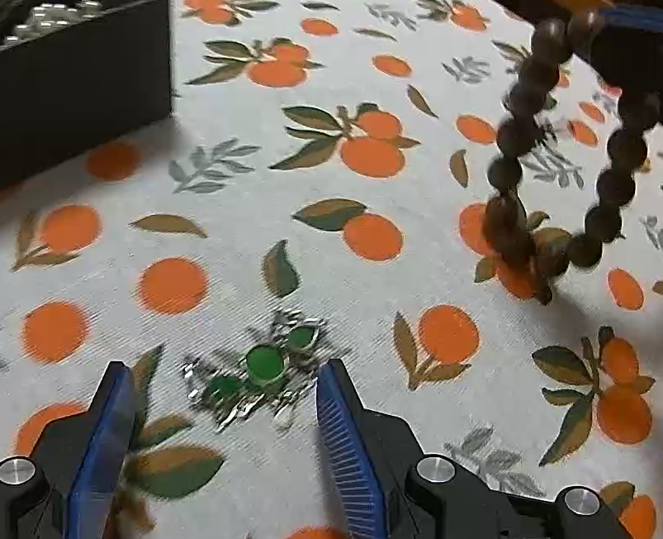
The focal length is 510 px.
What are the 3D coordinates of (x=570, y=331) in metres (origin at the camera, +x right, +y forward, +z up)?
(0.089, 0.172, -0.023)

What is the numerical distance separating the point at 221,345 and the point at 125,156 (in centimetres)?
8.6

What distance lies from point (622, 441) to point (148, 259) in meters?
0.17

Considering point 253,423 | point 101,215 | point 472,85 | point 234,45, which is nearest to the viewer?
point 253,423

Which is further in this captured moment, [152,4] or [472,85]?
[472,85]

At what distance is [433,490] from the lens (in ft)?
0.25

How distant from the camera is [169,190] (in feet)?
0.56

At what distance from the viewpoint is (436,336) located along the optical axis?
16.0 cm

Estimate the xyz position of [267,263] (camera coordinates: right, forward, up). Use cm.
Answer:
(-2.1, 16.2, 0.2)

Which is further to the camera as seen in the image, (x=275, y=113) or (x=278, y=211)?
(x=275, y=113)

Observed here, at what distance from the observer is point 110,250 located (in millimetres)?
153

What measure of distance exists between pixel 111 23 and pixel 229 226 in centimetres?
8.0

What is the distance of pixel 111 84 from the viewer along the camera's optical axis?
0.525 feet

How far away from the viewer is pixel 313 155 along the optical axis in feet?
0.65

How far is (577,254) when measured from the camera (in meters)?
0.17

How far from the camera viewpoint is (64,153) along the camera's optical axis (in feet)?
0.55

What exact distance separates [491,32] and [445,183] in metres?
0.17

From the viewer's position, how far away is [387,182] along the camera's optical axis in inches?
7.72

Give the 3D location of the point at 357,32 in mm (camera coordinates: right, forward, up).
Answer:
(19, 263, 131)

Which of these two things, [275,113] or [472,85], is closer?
[275,113]

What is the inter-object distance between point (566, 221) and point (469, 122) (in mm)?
66

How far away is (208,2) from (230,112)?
0.352 ft

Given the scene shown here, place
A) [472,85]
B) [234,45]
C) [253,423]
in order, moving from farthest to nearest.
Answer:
1. [472,85]
2. [234,45]
3. [253,423]
